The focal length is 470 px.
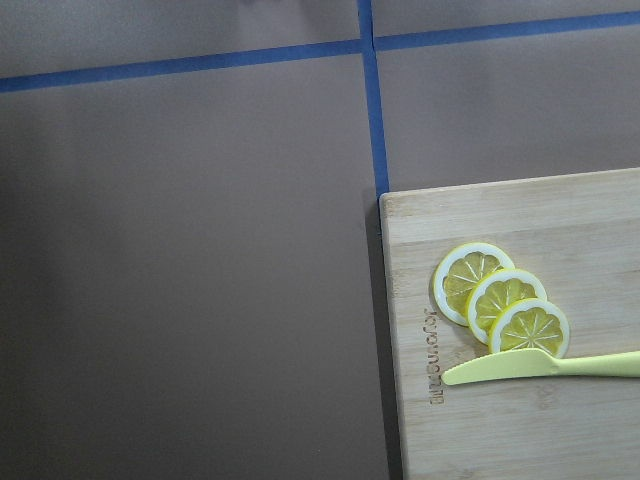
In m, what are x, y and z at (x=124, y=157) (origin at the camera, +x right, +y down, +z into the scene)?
(-0.140, -0.061, 0.333)

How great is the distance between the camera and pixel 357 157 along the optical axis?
336mm

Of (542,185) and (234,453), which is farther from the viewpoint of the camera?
(234,453)

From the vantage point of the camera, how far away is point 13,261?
33.5cm

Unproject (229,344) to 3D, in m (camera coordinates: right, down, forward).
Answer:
(-0.067, 0.075, 0.342)

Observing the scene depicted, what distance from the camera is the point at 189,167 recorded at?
0.334 metres

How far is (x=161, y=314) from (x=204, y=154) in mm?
121

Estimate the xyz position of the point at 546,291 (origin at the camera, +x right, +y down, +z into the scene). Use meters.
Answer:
(0.161, 0.035, 0.331)

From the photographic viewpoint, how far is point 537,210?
1.072 feet

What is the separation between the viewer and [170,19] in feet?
1.074

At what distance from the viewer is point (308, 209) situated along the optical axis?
0.338m

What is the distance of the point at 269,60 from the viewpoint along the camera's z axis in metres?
0.331

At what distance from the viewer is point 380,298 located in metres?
0.343

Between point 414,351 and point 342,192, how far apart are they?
12.5cm

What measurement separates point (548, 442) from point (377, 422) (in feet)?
0.411

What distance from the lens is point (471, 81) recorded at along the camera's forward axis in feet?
1.098

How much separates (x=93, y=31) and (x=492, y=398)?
38.7cm

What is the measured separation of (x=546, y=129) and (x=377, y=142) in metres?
0.123

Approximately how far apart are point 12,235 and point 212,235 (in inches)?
5.65
